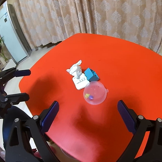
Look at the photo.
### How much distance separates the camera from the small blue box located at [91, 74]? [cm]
19.3 centimeters

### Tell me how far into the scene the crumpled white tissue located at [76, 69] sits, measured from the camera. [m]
0.209 meters

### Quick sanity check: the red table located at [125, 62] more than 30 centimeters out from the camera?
No

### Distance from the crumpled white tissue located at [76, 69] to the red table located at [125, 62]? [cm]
17.9 centimeters

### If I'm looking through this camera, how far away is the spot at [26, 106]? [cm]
21.4 centimeters

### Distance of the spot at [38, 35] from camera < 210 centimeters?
Yes

